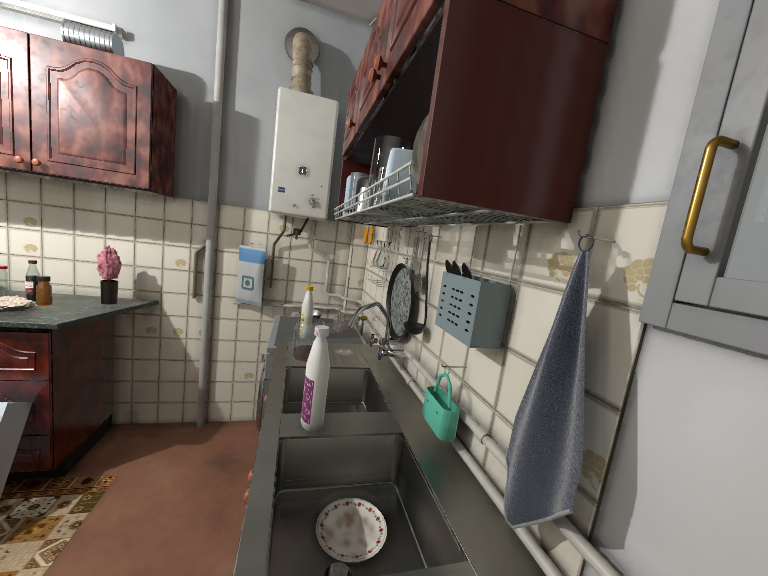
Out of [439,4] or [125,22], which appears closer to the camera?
[439,4]

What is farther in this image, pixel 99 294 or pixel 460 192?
pixel 99 294

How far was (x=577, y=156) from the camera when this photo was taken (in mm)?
555

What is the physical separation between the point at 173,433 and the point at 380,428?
74.42 inches

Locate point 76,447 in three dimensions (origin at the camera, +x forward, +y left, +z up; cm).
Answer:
(172.6, 167.8, -87.0)

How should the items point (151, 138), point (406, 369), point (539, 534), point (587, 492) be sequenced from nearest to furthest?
1. point (587, 492)
2. point (539, 534)
3. point (406, 369)
4. point (151, 138)

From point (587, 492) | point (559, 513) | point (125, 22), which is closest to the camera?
point (559, 513)

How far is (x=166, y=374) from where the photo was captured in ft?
6.952

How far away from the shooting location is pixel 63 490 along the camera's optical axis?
156.8 centimetres

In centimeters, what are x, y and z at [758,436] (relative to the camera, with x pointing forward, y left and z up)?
(33.3, -39.4, -15.6)

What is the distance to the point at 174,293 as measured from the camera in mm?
2049

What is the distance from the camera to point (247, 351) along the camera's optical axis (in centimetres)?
222.9

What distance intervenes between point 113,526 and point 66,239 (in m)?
1.564

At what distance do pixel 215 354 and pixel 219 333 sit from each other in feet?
0.499

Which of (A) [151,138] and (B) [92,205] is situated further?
(B) [92,205]

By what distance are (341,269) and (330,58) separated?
1378 millimetres

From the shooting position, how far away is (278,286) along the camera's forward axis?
7.242 feet

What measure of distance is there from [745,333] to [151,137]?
7.189ft

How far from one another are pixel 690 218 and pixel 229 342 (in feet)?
7.737

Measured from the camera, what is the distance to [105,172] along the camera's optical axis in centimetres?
158.0

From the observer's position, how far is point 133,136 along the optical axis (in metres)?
1.581

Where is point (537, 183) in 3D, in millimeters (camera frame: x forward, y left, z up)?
(543, -264, 180)

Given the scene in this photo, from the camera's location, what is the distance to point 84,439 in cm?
179.0
